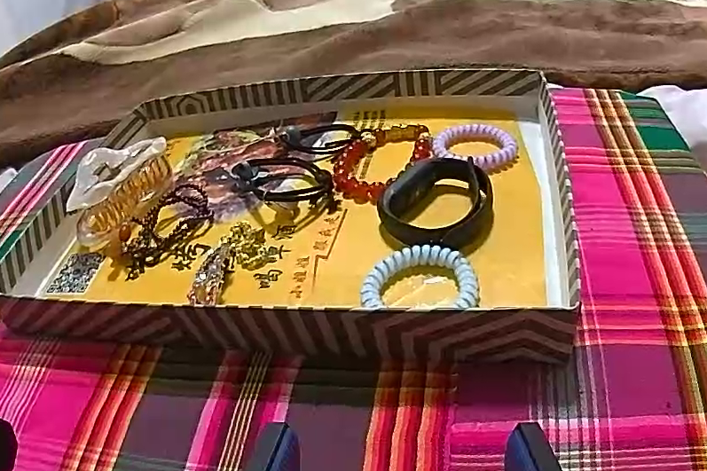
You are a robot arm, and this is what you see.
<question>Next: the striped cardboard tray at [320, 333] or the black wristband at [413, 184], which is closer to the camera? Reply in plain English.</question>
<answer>Pretty sure it's the striped cardboard tray.</answer>
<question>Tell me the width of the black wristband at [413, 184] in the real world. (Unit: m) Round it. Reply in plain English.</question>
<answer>Around 0.06 m, I'd say.</answer>
